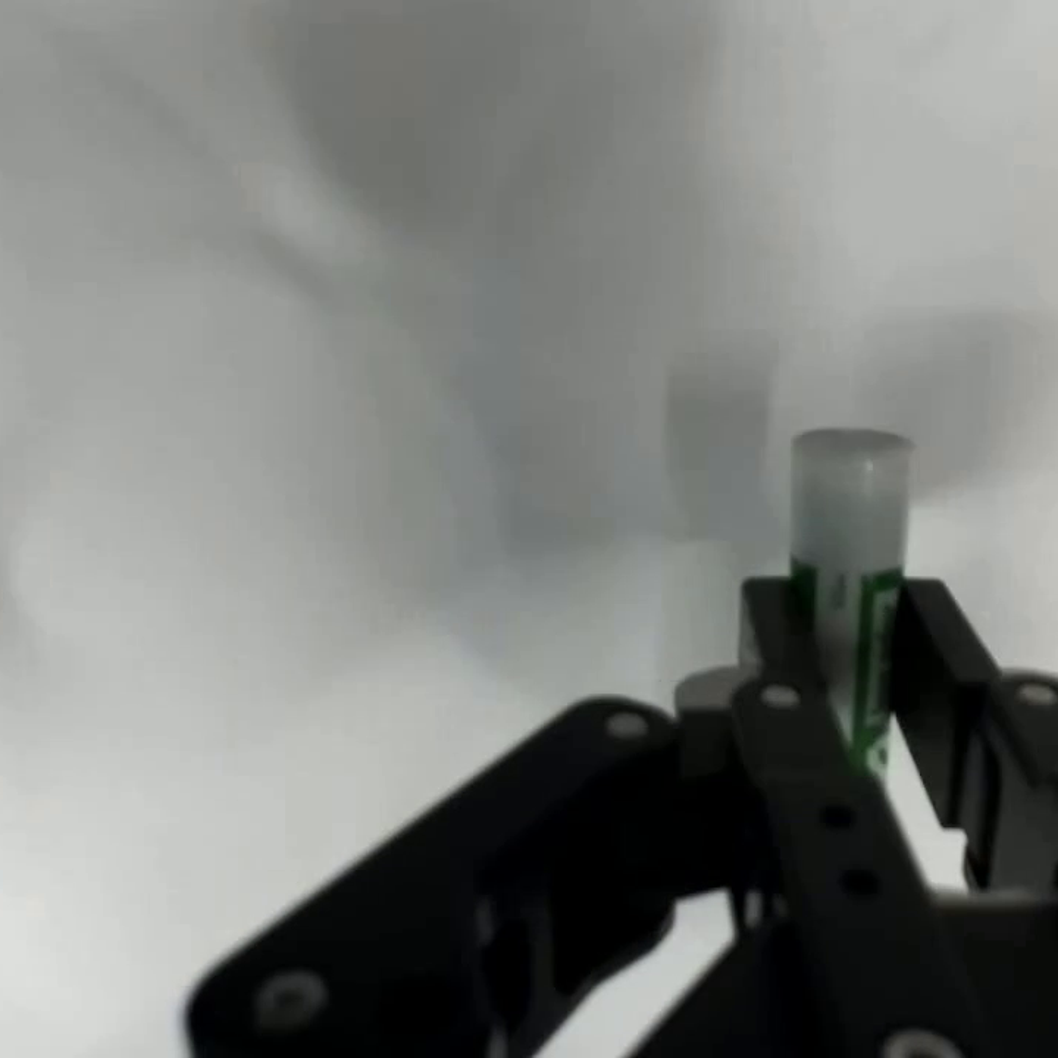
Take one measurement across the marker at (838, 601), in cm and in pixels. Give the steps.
Physical size ≈ 1.4 cm
Edge pixels: (802, 599), (897, 605)
Size in the image = √((897 − 802)² + (605 − 599)²) = 95 px
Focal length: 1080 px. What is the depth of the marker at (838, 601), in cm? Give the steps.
Depth = focal length × physical size ÷ size in the image = 1080 × 1.4 ÷ 95 = 15.9 cm
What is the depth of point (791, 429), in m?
0.203
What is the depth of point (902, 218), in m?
0.188
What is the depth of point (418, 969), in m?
0.086
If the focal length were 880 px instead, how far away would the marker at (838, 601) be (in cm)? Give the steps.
Depth = focal length × physical size ÷ size in the image = 880 × 1.4 ÷ 95 = 13.0 cm
